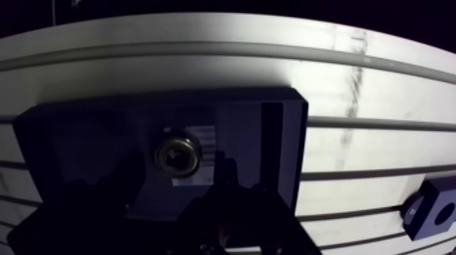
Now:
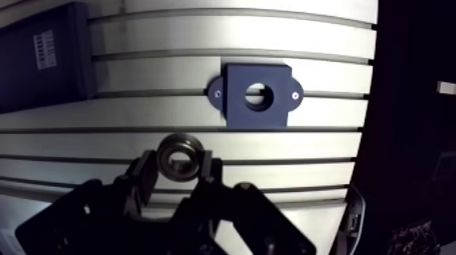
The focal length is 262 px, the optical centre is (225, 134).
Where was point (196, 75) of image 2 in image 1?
[400, 193]
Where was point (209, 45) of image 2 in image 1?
[422, 163]
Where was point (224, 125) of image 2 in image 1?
[400, 232]
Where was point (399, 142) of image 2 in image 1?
hidden
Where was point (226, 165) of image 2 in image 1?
out of view
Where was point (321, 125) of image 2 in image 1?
out of view
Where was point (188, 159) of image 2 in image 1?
out of view
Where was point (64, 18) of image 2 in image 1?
[246, 108]
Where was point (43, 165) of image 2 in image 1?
out of view
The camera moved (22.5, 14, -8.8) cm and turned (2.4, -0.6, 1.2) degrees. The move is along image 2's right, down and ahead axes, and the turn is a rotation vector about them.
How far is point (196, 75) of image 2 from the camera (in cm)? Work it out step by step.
In image 1: (400, 193)
Lens distortion: too large to triangulate
Estimated depth ≈ 31.0 cm
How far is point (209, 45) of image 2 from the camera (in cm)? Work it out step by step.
In image 1: (422, 163)
Lens distortion: too large to triangulate
Estimated depth ≈ 29.5 cm
